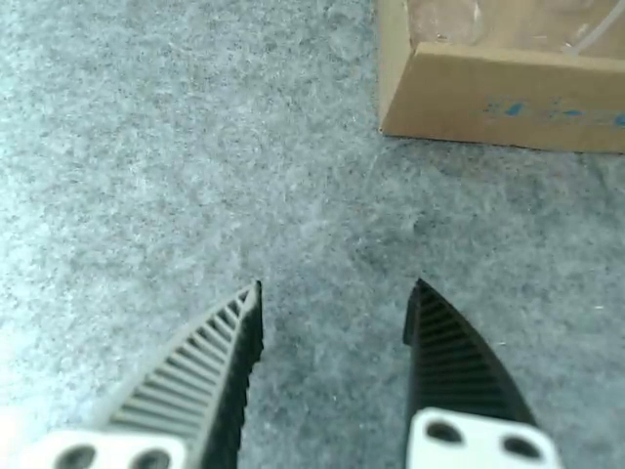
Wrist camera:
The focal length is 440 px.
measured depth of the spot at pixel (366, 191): 20 cm
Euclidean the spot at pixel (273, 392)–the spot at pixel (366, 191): 9 cm
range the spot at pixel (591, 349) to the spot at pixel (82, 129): 24 cm
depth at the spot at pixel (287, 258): 19 cm
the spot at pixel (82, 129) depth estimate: 20 cm
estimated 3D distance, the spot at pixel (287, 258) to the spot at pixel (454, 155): 9 cm
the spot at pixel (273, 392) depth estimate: 17 cm
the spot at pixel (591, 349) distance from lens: 18 cm
